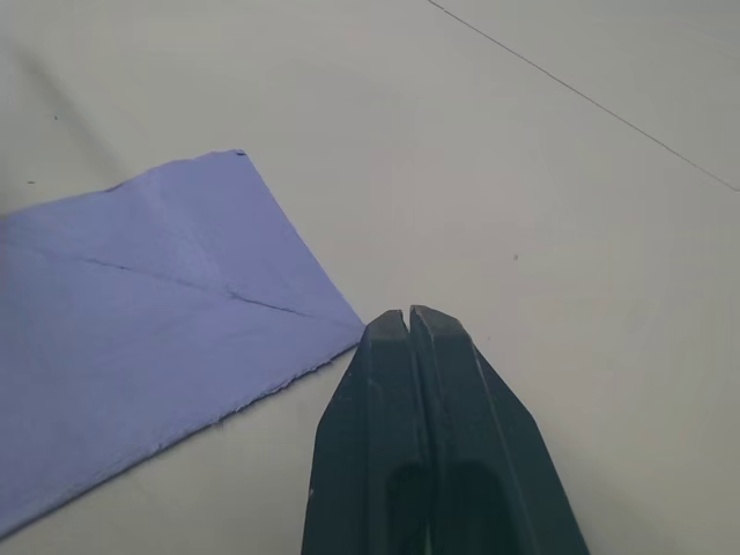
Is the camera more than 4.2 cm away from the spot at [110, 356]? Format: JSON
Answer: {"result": true}
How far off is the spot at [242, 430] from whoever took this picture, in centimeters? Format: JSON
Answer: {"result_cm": 9.5}
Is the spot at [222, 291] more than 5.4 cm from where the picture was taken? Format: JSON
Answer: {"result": true}
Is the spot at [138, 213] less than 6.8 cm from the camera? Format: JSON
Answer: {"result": false}
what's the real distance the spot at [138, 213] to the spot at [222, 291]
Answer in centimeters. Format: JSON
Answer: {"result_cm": 3.9}
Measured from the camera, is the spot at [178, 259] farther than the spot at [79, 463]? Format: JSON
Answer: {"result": true}
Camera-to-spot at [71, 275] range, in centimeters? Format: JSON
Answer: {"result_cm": 11.4}
